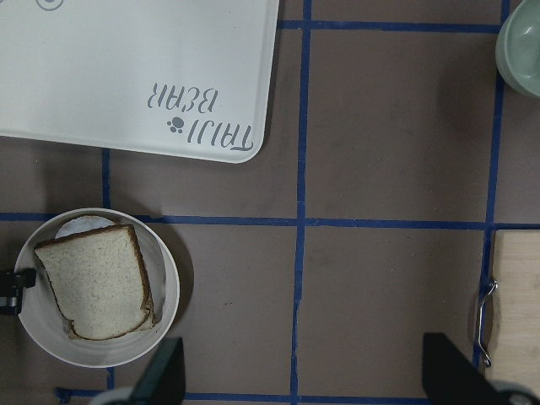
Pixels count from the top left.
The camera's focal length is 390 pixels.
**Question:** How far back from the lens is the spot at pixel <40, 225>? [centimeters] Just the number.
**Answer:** 50.1

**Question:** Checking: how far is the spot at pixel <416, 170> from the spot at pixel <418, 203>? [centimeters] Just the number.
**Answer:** 4.1

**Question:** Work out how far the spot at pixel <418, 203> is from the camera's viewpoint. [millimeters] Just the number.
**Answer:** 493

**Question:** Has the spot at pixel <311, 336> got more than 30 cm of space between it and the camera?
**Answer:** Yes

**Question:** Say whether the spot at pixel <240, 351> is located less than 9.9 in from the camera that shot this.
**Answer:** No

